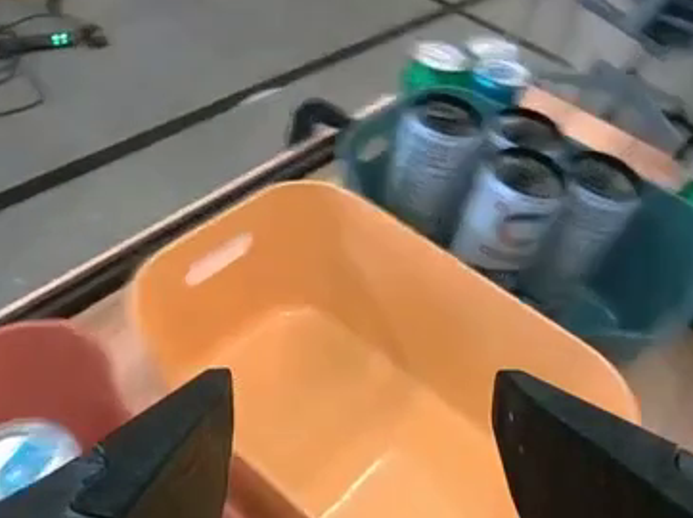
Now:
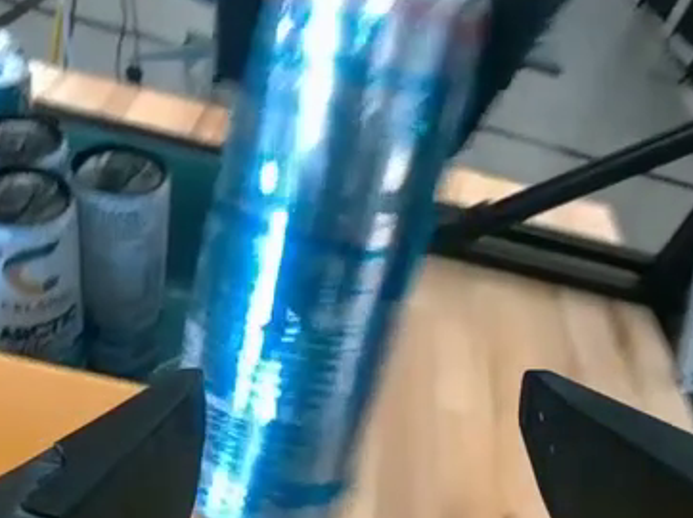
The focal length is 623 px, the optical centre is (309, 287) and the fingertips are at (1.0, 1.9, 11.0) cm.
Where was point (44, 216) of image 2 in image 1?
[545, 194]
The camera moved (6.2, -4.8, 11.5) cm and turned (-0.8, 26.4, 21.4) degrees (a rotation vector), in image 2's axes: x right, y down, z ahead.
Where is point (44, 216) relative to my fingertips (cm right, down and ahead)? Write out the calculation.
Match in image 1: (545, 194)
Lens distortion: small
Corrected for the turn = (545, 194) rotated by (0.8, -26.4, -21.4) degrees = (205, 166)
Shift in x = 205 - 44 = 161 px
Pixels from centre = 205 - 309 = -104 px
Depth = (focal length * move right - pixels from centre * move ahead) / shift = (623 * 6.2 - (-104) * 11.5) / 161 = (3862.6 - (-1196)) / 161 = 5058.6 / 161 = 31.4 cm
Right of the camera = (x - centre x) * depth / focal length = (44 - 309) * 31.4 / 623 = -13.4 cm
Down from the camera = (y - centre y) * depth / focal length = (216 - 287) * 31.4 / 623 = -3.6 cm
Offset = (right, down, depth) - fingertips = (-13.4, -3.6, 31.4) - (1.0, 1.9, 11.0) = (-14.4, -5.5, 20.4) cm
Between the fingers? no
